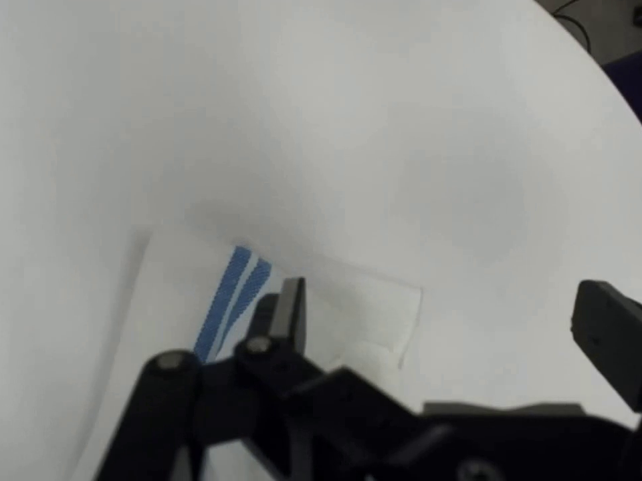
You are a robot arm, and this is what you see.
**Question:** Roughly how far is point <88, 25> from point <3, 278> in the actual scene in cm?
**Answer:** About 14.8 centimetres

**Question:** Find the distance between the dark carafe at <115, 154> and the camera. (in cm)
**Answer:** Dark carafe not found

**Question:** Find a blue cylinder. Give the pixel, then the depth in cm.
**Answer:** Can't see any blue cylinder

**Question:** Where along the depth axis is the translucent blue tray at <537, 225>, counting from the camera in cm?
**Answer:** Not in this picture

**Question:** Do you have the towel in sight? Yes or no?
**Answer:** Yes

